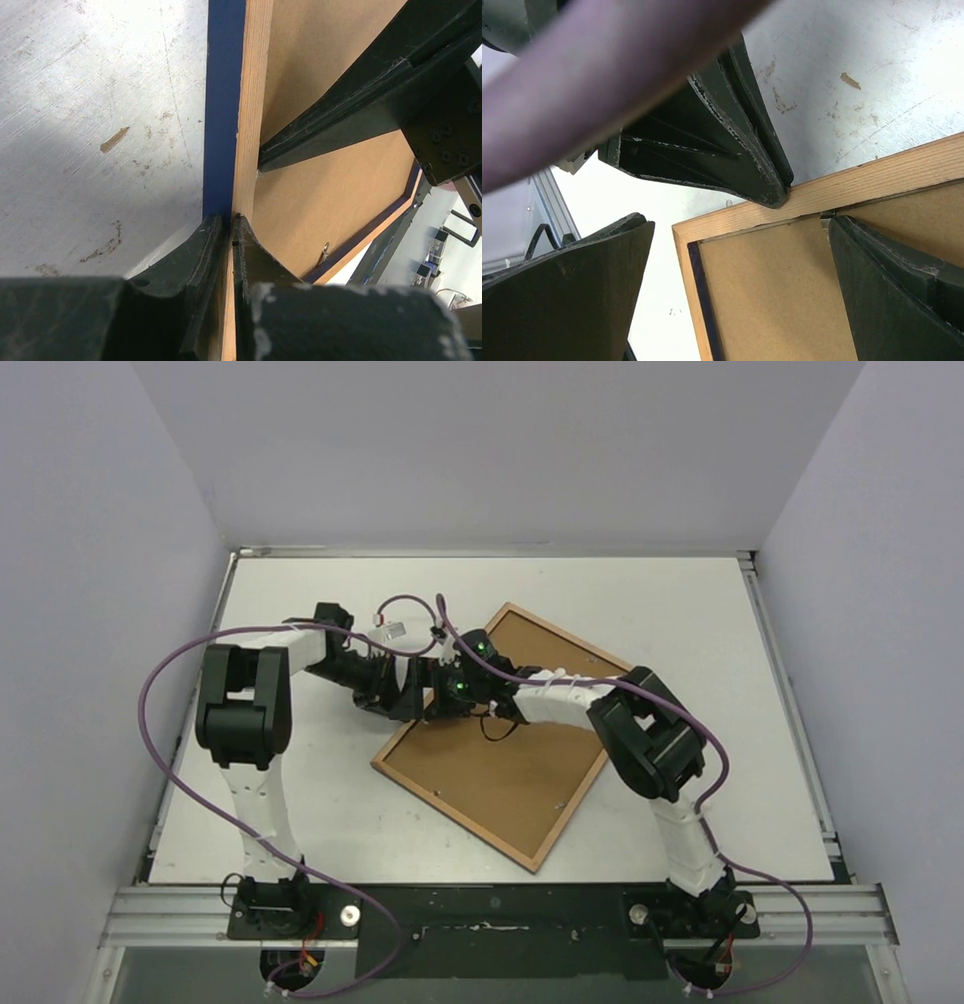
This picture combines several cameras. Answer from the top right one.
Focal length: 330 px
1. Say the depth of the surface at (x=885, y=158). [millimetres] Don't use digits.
one hundred twenty-two millimetres
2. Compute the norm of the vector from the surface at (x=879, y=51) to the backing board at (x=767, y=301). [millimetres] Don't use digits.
one hundred forty-five millimetres
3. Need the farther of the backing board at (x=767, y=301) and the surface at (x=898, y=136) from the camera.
the backing board at (x=767, y=301)
